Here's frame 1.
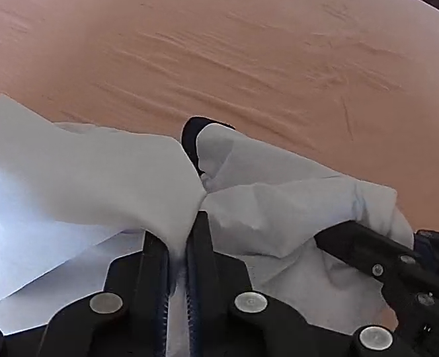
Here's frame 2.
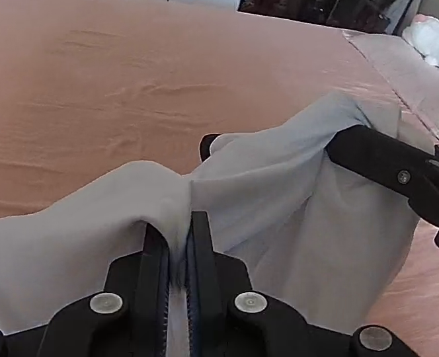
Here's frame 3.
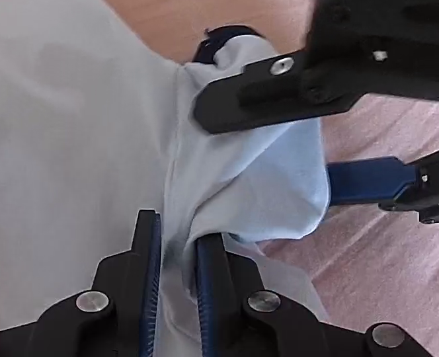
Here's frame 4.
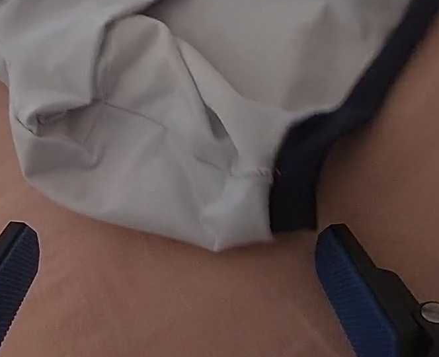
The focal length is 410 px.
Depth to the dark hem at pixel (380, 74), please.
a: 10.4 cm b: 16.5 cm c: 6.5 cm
b
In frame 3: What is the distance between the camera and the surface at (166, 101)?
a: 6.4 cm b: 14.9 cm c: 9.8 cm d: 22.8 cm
b
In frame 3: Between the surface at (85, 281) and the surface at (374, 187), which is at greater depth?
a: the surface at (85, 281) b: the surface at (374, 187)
b
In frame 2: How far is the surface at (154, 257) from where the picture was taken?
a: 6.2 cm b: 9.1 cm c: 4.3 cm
b
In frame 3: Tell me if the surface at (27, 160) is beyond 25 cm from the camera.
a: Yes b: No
b
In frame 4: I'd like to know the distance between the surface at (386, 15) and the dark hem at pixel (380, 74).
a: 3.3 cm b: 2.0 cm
a
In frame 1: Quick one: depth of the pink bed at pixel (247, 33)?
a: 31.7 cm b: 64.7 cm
b
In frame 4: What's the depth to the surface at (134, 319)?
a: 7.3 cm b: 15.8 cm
b
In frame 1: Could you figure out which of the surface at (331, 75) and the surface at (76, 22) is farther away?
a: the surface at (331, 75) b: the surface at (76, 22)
a
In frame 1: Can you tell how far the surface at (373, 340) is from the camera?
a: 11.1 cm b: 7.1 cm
b
